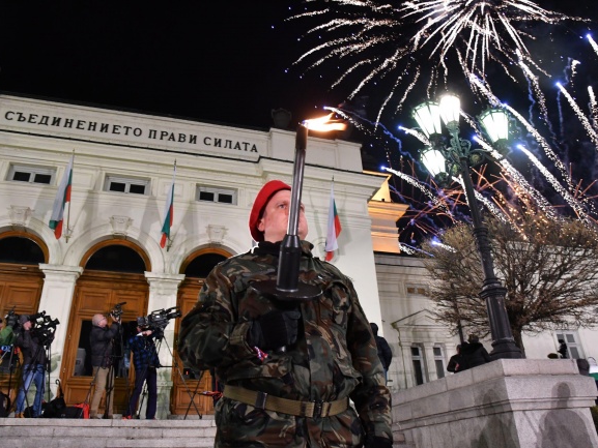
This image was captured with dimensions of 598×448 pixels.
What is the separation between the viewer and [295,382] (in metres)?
1.99

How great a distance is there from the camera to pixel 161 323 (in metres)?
9.74

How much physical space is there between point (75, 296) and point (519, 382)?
12.1 m

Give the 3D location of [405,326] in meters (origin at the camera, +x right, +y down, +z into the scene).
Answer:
(4.54, 4.36, 19.17)

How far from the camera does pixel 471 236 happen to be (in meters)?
20.7

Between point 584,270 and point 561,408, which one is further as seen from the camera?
point 584,270

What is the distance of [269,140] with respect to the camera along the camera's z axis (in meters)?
17.6

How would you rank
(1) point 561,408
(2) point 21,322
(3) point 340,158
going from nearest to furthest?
(1) point 561,408 → (2) point 21,322 → (3) point 340,158

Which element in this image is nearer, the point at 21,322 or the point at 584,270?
the point at 21,322

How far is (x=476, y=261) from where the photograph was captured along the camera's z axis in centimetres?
1991

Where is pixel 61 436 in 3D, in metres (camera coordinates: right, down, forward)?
(-3.69, 3.30, 6.93)

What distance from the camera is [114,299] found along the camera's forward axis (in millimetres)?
13624

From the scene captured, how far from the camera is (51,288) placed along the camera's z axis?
12.8 m

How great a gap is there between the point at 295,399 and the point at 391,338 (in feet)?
57.8

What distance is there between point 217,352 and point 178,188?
14.3m

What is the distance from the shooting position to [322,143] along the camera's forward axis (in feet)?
60.6

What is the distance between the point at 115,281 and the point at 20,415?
5.47 m

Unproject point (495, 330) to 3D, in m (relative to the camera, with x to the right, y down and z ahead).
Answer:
(3.01, 1.63, 6.90)

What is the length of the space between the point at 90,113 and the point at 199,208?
542 centimetres

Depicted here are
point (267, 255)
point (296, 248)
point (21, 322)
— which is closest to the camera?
point (296, 248)

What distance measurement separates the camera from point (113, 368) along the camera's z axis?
957 centimetres

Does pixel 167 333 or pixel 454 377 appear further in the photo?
pixel 167 333

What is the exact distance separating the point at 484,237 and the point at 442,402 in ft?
9.38
